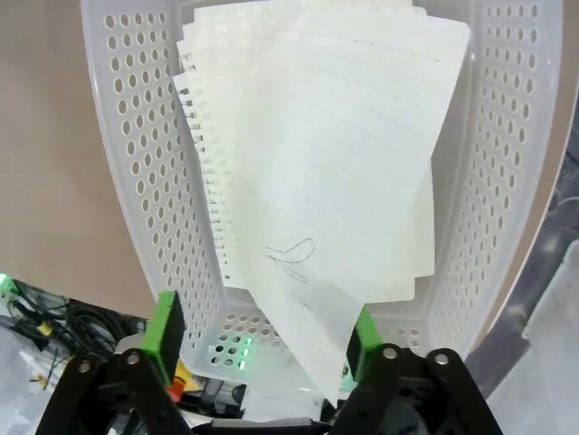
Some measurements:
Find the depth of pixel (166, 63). In camera coordinates, pixel (166, 63) has a depth of 18.0 cm.
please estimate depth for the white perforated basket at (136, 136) The estimated depth of the white perforated basket at (136, 136) from the camera is 16.5 cm.
